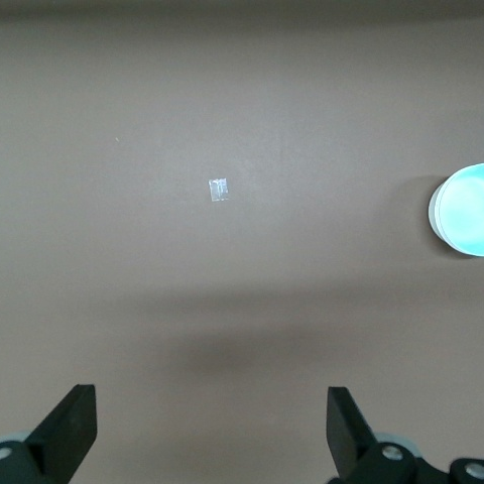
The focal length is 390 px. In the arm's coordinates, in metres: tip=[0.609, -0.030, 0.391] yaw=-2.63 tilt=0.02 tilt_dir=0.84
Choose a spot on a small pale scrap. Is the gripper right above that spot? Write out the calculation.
Small pale scrap: pixel (218, 186)
Where the gripper would land: (237, 263)
Offset right in the image ≈ -0.024 m
Offset up in the image ≈ 0.110 m
Image right, in the arm's axes = (cos(yaw), sin(yaw)) = (cos(-2.63), sin(-2.63)) = (-0.872, -0.490)
Image up, in the arm's axes = (-sin(yaw), cos(yaw)) = (0.490, -0.872)
Move = offset right × image right + offset up × image up = -0.024 × (-0.872, -0.490) + 0.110 × (0.490, -0.872) = (0.075, -0.084) m
Target = tip + move = (0.609, -0.030) + (0.075, -0.084) = (0.684, -0.114) m
Distance to move = √(0.075² + (-0.084)²) = 0.113 m
Lined up (within 0.02 m)? 0.113 ≥ 0.02, so no
